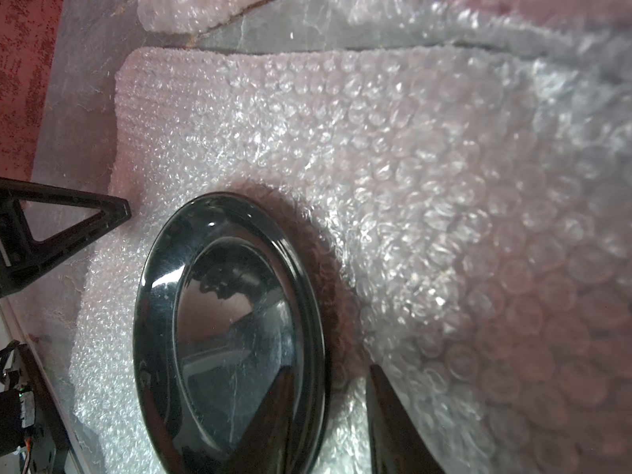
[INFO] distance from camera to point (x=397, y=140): 4.4 inches
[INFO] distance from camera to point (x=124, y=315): 9.1 inches
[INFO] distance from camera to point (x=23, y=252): 6.8 inches
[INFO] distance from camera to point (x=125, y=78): 10.6 inches
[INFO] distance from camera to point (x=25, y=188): 6.7 inches
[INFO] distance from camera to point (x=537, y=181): 3.4 inches
